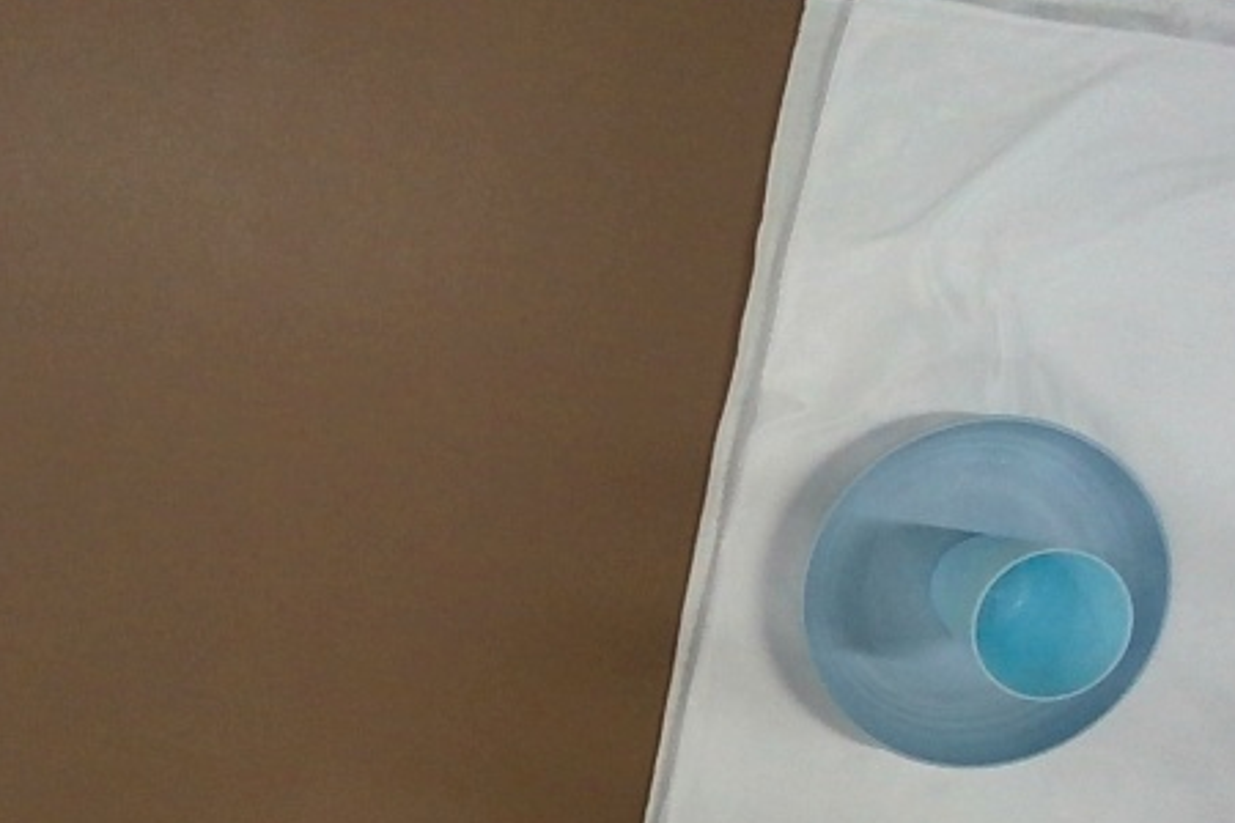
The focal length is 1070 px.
Give your best guess for how wide the blue plate at x=981, y=475 is. (in centimetres) roughly 19.7 cm
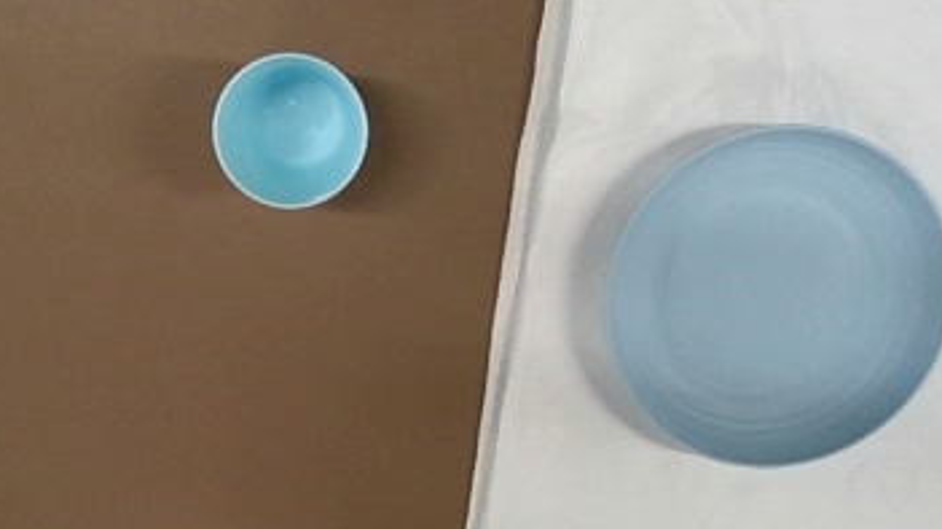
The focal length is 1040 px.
Give your best guess for how wide the blue cup at x=288, y=119 is. (in centimetres) roughly 8.3 cm
